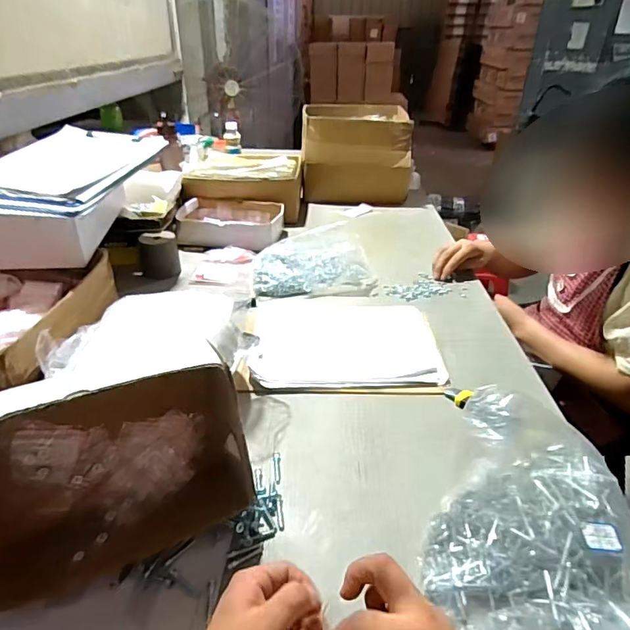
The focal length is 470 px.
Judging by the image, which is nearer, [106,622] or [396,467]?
[106,622]

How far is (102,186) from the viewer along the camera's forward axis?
0.763 meters

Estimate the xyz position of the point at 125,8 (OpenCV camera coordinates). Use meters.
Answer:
(-0.699, -1.132, 1.752)

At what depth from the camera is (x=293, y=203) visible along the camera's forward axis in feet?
4.357

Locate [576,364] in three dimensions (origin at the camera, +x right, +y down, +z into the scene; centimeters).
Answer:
(50.8, 9.7, 92.2)

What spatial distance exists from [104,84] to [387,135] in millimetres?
952

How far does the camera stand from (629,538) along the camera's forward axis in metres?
0.465

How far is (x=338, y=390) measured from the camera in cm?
70.2

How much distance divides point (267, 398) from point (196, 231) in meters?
0.617

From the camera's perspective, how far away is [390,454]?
59.7 cm

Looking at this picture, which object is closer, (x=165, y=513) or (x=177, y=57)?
(x=165, y=513)

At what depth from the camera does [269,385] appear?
2.287ft

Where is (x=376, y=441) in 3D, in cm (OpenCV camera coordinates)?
(8.0, 16.4, 61.5)

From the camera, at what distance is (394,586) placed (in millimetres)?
335

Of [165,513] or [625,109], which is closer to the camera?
[165,513]

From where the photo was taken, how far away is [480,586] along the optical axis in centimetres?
43.6

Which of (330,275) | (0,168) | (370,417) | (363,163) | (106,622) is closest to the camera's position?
(106,622)

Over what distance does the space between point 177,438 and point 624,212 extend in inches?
35.62

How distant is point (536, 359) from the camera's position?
0.987 metres

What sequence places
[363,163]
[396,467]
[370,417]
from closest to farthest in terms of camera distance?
1. [396,467]
2. [370,417]
3. [363,163]

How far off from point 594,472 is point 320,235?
28.14 inches

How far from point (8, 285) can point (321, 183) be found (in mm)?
975

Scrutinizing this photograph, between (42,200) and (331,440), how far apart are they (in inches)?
22.42
